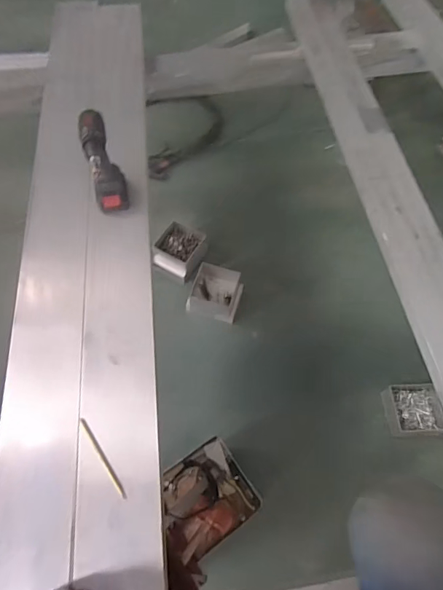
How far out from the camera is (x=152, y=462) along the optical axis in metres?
0.780

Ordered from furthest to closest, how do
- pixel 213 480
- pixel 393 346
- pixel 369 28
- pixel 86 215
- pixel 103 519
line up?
pixel 369 28
pixel 393 346
pixel 213 480
pixel 86 215
pixel 103 519

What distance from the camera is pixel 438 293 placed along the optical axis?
0.940 metres

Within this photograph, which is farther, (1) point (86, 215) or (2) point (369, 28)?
(2) point (369, 28)

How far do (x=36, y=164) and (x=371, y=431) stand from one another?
1.274 meters

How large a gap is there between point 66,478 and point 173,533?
0.492 m

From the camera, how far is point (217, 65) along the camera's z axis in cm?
139.6

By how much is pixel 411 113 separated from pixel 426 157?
216 mm

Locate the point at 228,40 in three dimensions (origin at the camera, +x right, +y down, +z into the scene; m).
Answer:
(0.037, -1.378, 2.281)

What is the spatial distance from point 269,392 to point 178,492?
455 mm

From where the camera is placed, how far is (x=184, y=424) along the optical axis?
144.8 centimetres

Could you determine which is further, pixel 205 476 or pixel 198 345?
pixel 198 345

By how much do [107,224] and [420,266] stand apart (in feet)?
2.444

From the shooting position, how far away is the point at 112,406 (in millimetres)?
823

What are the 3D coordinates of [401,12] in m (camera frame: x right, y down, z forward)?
(0.645, -1.013, 1.512)

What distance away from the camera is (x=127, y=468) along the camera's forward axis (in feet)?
2.537

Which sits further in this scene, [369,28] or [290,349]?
[369,28]

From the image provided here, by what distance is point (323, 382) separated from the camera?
1.441m

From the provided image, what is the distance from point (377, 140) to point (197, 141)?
0.983 meters

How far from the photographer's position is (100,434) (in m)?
0.800

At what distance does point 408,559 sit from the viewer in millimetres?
379

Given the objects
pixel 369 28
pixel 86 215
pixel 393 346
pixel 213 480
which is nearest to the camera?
pixel 86 215

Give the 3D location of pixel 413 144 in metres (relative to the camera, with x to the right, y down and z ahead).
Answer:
(0.930, -0.729, 2.041)
